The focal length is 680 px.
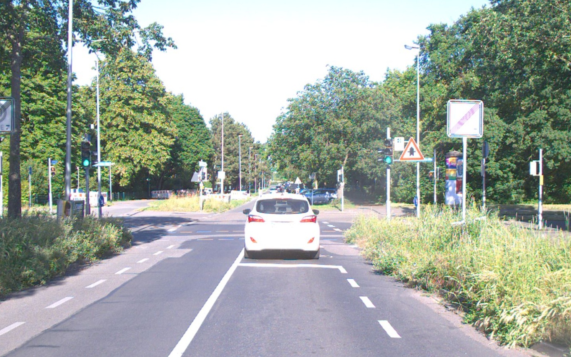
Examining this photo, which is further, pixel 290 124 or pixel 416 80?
pixel 416 80

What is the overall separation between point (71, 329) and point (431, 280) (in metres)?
5.70

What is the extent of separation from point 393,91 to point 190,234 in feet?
146

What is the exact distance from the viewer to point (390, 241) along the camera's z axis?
47.7 ft

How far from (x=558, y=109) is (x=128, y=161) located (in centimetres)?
4774

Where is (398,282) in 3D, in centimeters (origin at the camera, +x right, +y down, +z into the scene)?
(200, 176, 1197)

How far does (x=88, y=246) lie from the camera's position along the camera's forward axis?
577 inches

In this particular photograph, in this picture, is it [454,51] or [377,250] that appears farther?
[454,51]

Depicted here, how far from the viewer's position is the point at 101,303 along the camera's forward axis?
9766mm

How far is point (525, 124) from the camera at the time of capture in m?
54.0

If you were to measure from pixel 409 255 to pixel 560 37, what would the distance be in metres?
16.8

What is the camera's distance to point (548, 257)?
951 centimetres

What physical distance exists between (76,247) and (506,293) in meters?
9.34

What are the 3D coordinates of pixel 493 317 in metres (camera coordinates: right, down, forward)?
(2.36, 1.49, 7.62)

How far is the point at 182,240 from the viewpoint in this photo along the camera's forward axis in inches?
857

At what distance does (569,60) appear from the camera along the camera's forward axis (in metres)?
26.1

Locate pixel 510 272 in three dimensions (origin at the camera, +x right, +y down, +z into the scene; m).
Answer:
(2.75, 1.10, 8.24)

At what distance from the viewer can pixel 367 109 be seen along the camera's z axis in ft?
188

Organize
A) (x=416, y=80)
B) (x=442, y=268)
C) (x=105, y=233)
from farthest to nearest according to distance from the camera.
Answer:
(x=416, y=80)
(x=105, y=233)
(x=442, y=268)

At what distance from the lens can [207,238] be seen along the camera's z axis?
73.8 feet

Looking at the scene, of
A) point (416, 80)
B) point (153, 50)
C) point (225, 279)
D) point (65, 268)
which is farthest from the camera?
point (416, 80)

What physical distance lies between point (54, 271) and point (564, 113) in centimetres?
4752

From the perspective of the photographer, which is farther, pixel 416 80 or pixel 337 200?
pixel 416 80
